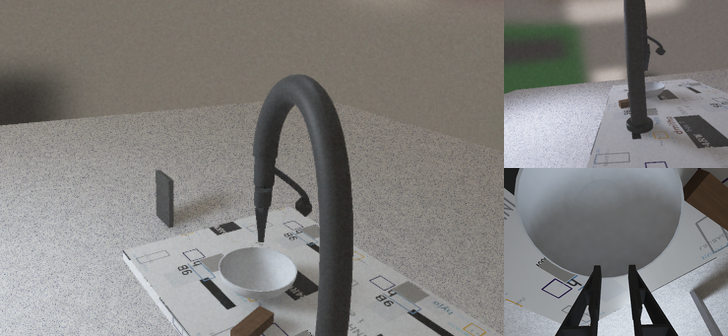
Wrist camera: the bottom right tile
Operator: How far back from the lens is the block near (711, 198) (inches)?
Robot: Approximately 7.9 in.
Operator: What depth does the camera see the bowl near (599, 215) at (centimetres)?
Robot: About 23.4 cm from the camera.
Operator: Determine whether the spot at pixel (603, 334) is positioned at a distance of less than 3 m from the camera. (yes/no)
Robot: yes
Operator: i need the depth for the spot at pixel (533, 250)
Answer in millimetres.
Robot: 274 mm from the camera.
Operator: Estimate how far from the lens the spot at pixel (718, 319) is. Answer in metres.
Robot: Somewhere near 1.931 m.
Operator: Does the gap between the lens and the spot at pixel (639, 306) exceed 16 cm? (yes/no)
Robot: no
